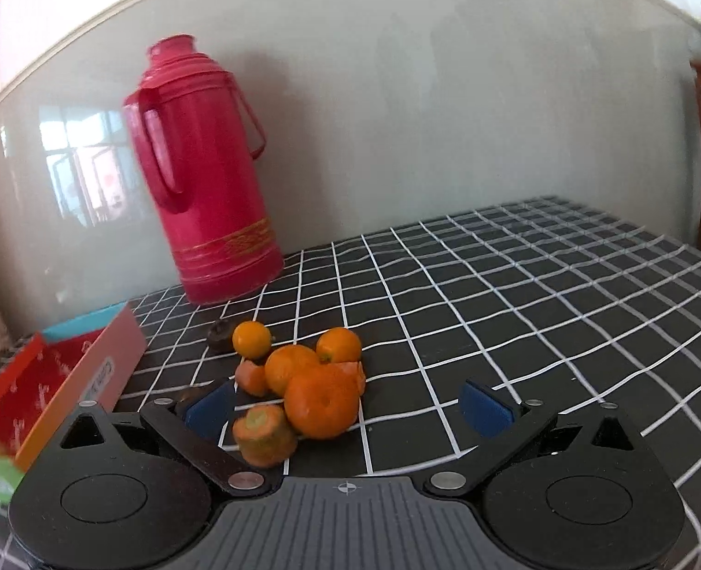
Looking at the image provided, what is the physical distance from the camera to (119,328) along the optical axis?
0.282 meters

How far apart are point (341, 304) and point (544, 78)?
551mm

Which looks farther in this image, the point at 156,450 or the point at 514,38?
the point at 514,38

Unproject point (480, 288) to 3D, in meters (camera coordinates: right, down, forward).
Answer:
(0.119, 0.003, 0.300)

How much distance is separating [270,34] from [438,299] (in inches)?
17.94

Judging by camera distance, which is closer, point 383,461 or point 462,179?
point 383,461

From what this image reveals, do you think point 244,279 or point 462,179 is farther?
point 462,179

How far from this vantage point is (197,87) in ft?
1.040

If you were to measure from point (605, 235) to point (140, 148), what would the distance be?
1.813 ft

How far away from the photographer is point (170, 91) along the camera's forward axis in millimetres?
302

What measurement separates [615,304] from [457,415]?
17.7cm

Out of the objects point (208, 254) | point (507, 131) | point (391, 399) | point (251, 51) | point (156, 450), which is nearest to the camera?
point (156, 450)

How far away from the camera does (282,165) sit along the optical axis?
0.490 m

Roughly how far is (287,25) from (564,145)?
522 mm

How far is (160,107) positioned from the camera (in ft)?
0.990

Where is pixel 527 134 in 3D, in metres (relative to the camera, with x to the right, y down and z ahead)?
(0.309, -0.265, 0.503)

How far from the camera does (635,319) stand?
199 millimetres

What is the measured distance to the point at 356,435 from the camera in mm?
180

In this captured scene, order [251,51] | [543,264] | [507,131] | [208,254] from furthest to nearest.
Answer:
[507,131] > [251,51] > [208,254] > [543,264]

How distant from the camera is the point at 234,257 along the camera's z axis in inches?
15.48

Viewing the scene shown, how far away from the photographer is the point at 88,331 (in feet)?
1.031

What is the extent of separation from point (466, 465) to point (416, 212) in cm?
50.8

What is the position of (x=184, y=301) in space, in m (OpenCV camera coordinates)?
(-0.227, 0.021, 0.434)
